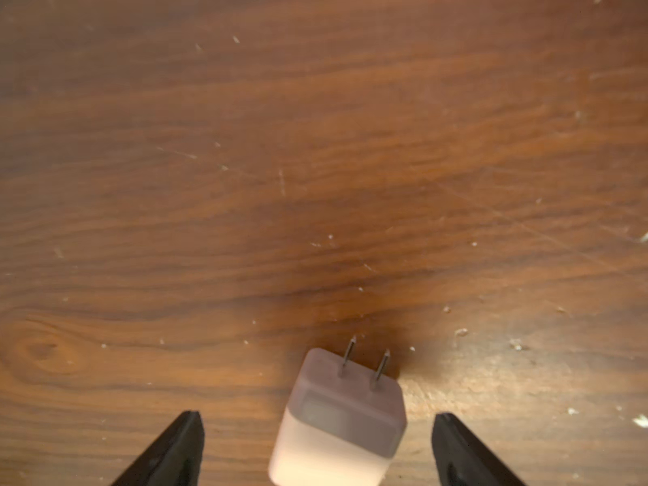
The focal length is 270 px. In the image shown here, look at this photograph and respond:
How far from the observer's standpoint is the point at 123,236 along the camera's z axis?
116 mm

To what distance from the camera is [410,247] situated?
100 mm

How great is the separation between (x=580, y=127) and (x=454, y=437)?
9.9 cm

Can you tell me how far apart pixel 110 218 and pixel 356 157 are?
105mm

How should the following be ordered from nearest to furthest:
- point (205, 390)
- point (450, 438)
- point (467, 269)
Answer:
point (450, 438), point (467, 269), point (205, 390)

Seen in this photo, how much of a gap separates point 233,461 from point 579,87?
19.1cm

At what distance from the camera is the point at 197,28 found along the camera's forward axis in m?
0.101

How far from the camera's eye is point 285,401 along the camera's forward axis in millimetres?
115

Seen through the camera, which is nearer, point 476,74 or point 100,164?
point 476,74

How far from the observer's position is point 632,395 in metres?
0.098

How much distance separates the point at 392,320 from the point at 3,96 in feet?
0.588

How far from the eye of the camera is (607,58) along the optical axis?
8.5cm

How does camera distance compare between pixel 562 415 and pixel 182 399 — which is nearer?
pixel 562 415

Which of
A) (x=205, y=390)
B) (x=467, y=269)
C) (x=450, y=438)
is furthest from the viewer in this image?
(x=205, y=390)

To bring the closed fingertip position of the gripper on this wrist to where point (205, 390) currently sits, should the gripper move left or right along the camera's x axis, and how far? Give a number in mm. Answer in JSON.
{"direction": "left", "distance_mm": 54}

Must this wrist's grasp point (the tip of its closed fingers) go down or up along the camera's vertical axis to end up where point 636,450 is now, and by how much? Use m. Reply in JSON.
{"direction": "down", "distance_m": 0.020}

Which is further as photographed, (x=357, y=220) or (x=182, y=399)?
(x=182, y=399)

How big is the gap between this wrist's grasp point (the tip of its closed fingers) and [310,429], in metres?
0.009

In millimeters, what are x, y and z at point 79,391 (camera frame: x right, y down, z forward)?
(-121, 69, 132)

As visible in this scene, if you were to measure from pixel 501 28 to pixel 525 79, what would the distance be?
1.6cm

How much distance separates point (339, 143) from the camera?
0.326 feet

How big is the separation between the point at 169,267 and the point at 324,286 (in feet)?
0.218

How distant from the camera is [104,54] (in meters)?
0.107

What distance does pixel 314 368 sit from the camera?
9.4cm

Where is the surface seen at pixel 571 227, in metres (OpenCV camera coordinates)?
(0.084, -0.005, 0.093)

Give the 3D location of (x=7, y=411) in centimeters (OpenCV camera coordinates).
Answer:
(-16.8, 8.3, 14.0)

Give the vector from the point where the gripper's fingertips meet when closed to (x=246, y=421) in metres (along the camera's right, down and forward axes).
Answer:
(-0.036, 0.020, 0.026)
